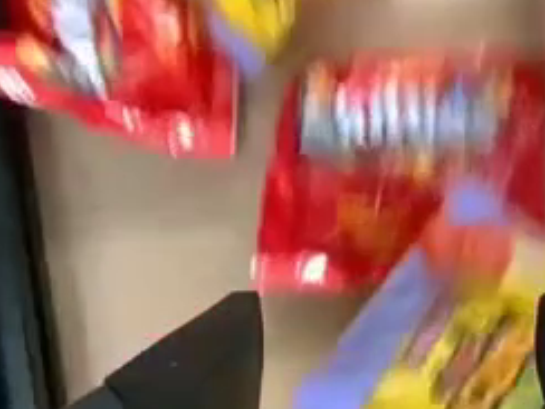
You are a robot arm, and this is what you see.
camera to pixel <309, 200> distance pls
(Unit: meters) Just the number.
0.192

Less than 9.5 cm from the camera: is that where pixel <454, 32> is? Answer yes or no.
no

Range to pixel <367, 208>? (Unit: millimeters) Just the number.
190

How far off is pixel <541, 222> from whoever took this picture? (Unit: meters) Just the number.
0.191

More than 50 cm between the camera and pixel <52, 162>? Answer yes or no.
no

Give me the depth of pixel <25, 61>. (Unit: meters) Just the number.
0.197

